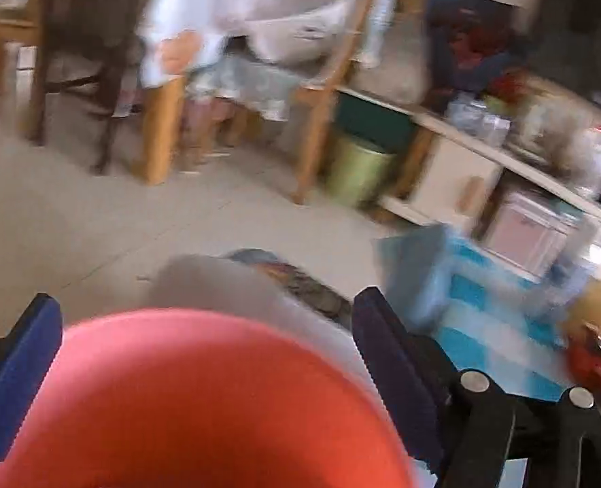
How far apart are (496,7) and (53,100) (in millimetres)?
1977

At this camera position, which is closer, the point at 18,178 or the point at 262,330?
the point at 262,330

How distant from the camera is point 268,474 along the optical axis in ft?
0.83

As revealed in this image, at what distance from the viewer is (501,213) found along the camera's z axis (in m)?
1.35

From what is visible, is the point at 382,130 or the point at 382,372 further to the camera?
the point at 382,130

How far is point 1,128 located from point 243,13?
1081 millimetres

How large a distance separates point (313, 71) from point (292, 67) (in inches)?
2.85

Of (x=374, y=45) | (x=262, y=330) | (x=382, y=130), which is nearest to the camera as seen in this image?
(x=262, y=330)

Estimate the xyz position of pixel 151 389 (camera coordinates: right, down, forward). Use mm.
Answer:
(-84, 89, 228)

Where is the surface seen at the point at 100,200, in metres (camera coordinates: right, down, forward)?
(-0.600, -0.122, 1.150)

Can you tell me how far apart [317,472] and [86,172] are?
1.30 m

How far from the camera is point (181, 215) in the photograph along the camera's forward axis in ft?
4.05

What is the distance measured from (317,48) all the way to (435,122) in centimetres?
47.7

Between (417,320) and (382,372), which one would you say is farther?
(417,320)

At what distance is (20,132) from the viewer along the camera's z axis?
4.270 feet

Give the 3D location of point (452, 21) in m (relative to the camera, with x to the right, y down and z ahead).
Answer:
(0.590, -0.757, 1.283)

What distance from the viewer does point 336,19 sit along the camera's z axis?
113.9 cm

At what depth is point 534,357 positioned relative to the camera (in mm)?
396

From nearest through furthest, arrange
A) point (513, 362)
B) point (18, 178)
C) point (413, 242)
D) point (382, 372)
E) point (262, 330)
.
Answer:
point (382, 372)
point (262, 330)
point (513, 362)
point (413, 242)
point (18, 178)

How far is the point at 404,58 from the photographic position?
1437 mm

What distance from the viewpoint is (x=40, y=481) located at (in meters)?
0.18

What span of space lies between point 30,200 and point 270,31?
0.87m

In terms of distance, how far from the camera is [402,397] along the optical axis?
0.300 feet
